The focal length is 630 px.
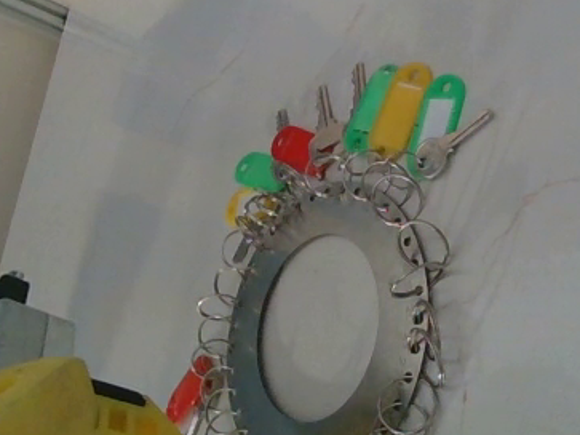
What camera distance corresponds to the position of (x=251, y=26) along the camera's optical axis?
0.44 m

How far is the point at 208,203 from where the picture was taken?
419mm

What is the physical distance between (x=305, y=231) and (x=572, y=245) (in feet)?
0.49

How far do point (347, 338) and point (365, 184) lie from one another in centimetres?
7.2

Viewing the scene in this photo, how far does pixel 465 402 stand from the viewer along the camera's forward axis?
0.23m

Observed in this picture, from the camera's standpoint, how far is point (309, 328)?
0.31 meters

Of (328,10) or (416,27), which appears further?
(328,10)

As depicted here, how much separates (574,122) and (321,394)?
6.30 inches

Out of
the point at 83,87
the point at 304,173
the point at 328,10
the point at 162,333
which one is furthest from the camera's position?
the point at 83,87

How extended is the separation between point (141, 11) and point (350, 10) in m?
0.36

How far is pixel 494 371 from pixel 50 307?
48.1 cm

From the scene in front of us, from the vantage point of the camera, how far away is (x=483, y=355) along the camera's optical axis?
225mm

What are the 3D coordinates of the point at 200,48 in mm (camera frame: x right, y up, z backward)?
(-70, 134, -501)

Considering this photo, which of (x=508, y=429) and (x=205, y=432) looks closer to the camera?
(x=508, y=429)

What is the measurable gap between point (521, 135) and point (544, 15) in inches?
2.04

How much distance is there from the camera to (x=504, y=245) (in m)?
0.23

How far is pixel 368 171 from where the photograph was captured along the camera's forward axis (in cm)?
30.0

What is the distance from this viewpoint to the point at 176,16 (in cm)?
56.3

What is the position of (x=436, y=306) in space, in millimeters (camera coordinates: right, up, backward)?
(58, -35, -247)

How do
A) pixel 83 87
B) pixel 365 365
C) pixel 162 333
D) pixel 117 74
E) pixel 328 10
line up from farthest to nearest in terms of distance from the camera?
pixel 83 87
pixel 117 74
pixel 162 333
pixel 328 10
pixel 365 365

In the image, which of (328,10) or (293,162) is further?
(328,10)

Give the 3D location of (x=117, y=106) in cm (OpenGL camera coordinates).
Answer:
(-16.4, 10.7, -61.8)

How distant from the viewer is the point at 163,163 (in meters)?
0.49
